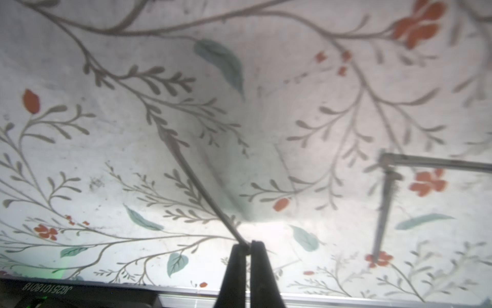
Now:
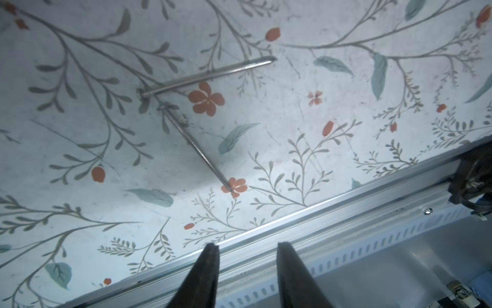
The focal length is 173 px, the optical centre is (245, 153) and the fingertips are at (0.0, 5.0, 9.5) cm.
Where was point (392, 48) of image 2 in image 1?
out of view
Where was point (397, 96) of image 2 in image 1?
out of view
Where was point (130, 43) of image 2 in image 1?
[413, 115]
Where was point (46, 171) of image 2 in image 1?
[245, 186]
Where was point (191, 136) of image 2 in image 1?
[387, 205]
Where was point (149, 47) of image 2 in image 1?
[425, 124]
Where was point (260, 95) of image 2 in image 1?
[480, 196]
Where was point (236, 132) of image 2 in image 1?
[426, 217]
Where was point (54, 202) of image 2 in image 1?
[226, 211]
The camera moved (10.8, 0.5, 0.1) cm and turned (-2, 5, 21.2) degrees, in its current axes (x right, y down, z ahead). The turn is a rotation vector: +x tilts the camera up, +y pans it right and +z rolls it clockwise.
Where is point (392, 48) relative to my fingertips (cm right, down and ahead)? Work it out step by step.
In image 1: out of view, so can't triangulate
Depth ≈ 10.7 cm
Right of the camera ≈ 9.1 cm
Down from the camera ≈ -6.1 cm
From the fingertips = (right, down, depth) - fingertips = (9.1, -6.1, 10.7) - (0.0, 5.0, 9.5) = (9.1, -11.1, 1.2) cm
Would the fingertips close on that exact spot? no
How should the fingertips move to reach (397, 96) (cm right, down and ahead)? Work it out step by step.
In image 1: out of view, so can't triangulate
Depth ≈ 12.5 cm
Right of the camera ≈ 11.0 cm
Down from the camera ≈ -3.9 cm
From the fingertips = (right, down, depth) - fingertips = (11.0, -3.9, 12.5) - (0.0, 5.0, 9.5) = (11.0, -8.9, 3.0) cm
Would the fingertips close on that exact spot? no
